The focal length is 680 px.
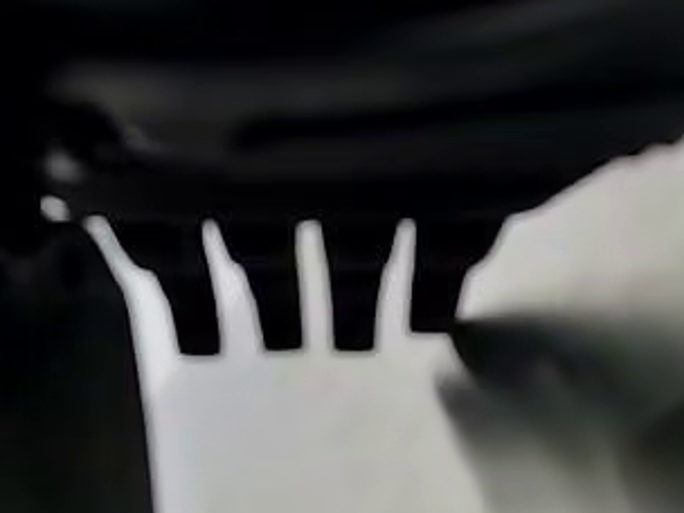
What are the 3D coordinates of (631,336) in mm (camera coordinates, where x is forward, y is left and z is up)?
(166, -71, -20)

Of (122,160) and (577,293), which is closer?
(122,160)

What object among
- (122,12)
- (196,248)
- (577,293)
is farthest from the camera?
(577,293)

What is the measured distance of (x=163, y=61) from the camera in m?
0.051

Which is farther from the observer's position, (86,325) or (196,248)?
(196,248)

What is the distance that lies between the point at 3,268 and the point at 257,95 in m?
0.026

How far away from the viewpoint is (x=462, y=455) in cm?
17.1

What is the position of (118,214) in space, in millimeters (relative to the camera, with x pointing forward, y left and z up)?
(70, 23, 4)

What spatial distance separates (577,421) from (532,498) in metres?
0.022

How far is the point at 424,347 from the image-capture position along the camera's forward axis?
7.42 inches

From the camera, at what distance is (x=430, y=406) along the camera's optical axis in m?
0.181

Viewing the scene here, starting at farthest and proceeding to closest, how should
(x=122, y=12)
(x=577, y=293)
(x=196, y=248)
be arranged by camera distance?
(x=577, y=293), (x=196, y=248), (x=122, y=12)

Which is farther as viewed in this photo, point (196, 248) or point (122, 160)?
point (196, 248)

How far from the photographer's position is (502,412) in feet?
0.561

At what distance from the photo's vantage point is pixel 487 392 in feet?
0.576

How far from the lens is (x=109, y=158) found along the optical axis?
2.36 inches

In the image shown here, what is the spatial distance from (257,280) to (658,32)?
8.0 centimetres

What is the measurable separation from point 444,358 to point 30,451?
14.0 cm

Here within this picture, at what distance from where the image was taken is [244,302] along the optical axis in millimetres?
216

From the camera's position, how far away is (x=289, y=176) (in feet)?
0.211

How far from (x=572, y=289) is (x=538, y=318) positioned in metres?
0.011

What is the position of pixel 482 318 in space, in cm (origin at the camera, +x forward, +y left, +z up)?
(18.5, -3.8, -1.7)
